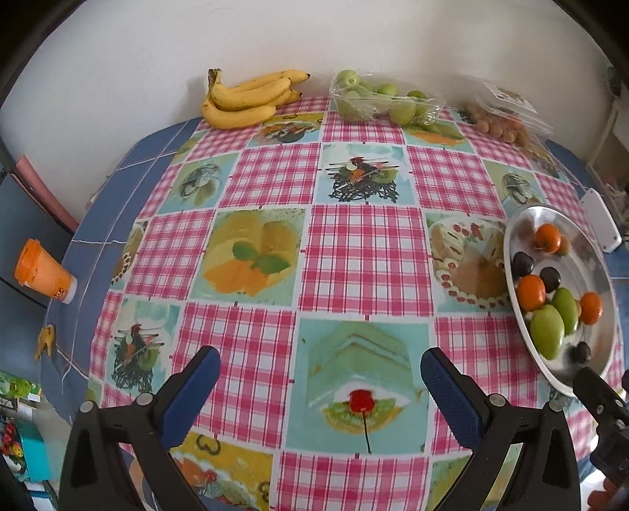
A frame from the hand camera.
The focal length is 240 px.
Question: Camera-to-pixel (472, 340) range, in centimetres? Number only.
Answer: 18.2

Question: Tell me the distance from the camera to pixel (343, 289). In centimetres, please. Number only.
Answer: 21.9

Question: For this image, determine the depth of pixel (295, 407). In centimetres, please. Number only.
Answer: 17.6

